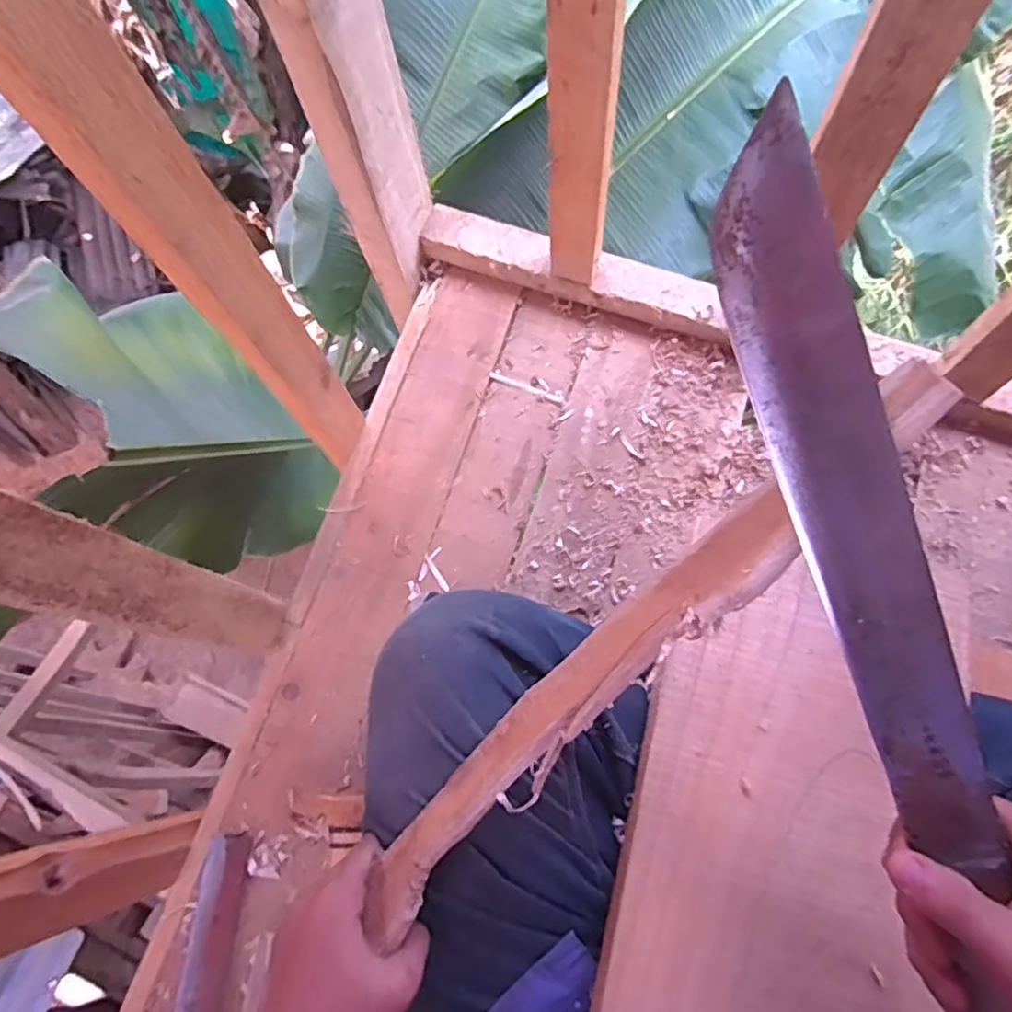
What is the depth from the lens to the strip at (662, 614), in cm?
31.7
